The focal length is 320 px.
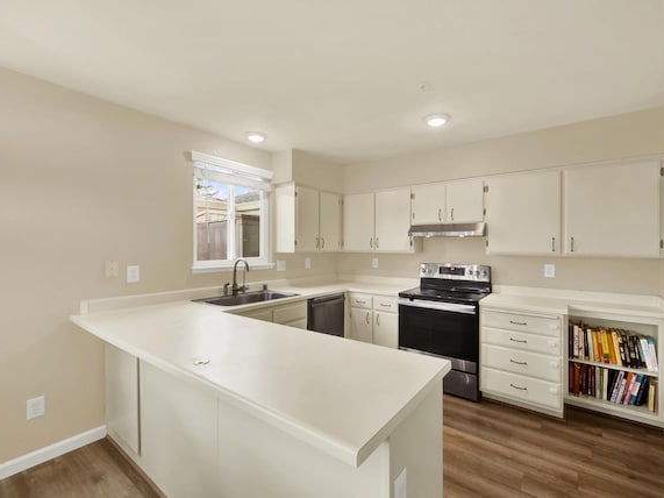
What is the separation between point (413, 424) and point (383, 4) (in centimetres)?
169

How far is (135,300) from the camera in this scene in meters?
2.49

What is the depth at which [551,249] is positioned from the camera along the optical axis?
9.10 feet

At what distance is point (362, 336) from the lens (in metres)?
3.58

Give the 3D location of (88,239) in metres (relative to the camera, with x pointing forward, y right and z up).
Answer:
(2.29, -1.68, 0.07)

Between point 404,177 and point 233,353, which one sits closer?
point 233,353

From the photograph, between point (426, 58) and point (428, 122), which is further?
point (428, 122)

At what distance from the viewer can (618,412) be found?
2409mm

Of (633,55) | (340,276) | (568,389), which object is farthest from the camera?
(340,276)

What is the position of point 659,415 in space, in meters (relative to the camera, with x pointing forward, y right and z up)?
(2.24, 2.36, -1.20)

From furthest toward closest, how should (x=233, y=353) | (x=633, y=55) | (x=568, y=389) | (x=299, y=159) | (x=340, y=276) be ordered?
(x=340, y=276), (x=299, y=159), (x=568, y=389), (x=633, y=55), (x=233, y=353)

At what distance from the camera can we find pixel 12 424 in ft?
6.58

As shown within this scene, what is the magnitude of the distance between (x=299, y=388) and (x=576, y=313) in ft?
8.32

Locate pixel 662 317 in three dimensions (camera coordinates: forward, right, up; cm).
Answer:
(220, 233, -48)

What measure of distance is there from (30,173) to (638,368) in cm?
436

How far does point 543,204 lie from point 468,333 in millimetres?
1338

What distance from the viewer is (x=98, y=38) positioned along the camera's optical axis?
5.48 ft

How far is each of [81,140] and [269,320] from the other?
6.13 feet

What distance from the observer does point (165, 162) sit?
270 centimetres

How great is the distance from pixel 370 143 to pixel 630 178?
2.22 m

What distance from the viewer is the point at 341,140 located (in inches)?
127

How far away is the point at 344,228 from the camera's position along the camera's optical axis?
4.20 m

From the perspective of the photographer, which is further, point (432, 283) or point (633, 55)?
point (432, 283)
